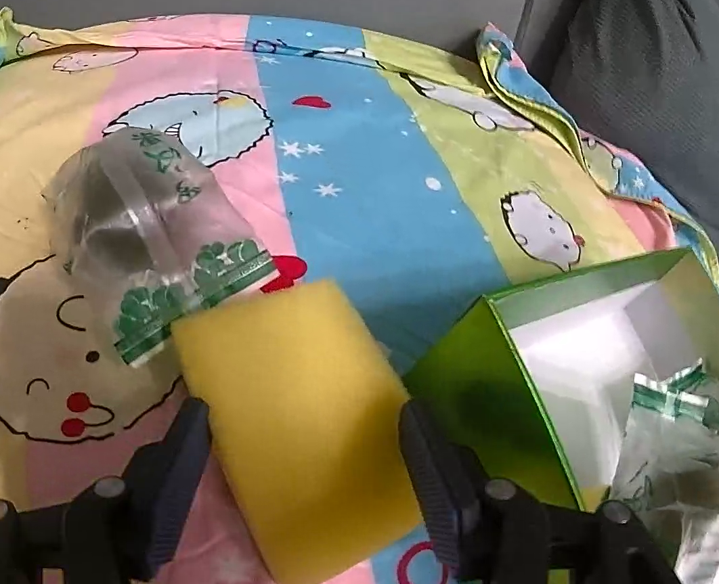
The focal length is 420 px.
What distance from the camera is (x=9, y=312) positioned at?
0.128 meters

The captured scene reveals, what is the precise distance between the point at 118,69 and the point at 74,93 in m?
0.051

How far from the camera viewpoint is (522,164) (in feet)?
1.043

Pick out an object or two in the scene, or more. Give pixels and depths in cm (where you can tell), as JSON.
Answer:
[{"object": "clear plastic packet", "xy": [151, 240]}, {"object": "similar packet", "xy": [693, 470]}, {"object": "open green box", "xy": [476, 396], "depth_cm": 11.1}, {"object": "yellow sponge", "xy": [300, 416], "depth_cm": 11.0}]

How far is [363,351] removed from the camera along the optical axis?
0.420ft

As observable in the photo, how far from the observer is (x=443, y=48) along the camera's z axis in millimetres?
446

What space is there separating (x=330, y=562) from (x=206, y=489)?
0.050 m

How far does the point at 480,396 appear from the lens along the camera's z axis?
11.0 centimetres

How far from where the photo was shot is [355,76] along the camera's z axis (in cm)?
32.4

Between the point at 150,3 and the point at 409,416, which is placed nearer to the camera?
the point at 409,416

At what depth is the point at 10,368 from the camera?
0.117 metres

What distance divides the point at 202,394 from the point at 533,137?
14.98 inches

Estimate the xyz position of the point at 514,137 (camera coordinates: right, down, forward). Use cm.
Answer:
(14.6, -14.2, 34.6)

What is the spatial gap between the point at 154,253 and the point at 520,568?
131 mm

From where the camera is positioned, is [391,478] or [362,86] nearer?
[391,478]

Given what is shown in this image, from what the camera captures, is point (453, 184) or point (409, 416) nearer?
point (409, 416)

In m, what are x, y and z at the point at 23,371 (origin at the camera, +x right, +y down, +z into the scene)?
(-0.128, 0.031, 0.118)

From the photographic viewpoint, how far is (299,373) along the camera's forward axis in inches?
4.60
